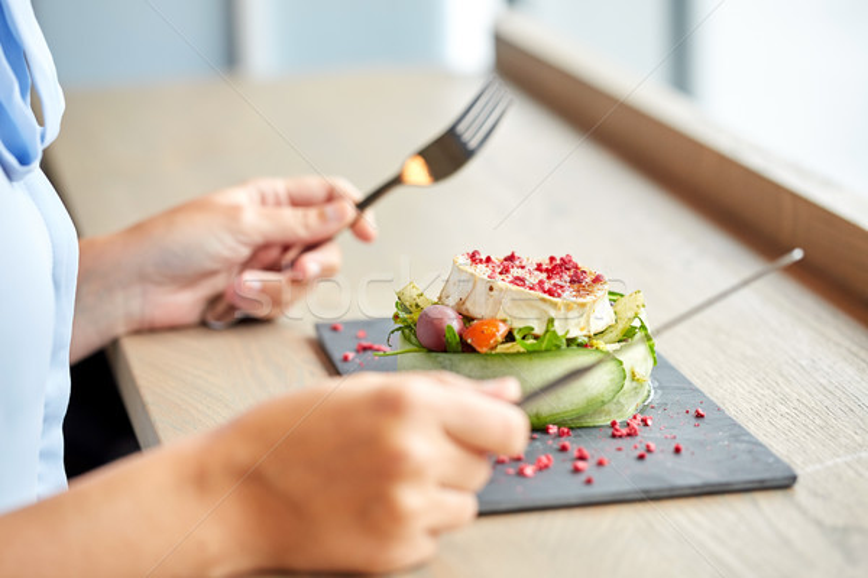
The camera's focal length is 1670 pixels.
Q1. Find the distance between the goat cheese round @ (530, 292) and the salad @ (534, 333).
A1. approximately 0.017 m

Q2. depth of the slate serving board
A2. approximately 0.636 m

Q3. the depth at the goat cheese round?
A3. approximately 0.678 m

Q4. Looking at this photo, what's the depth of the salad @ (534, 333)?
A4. approximately 0.678 m

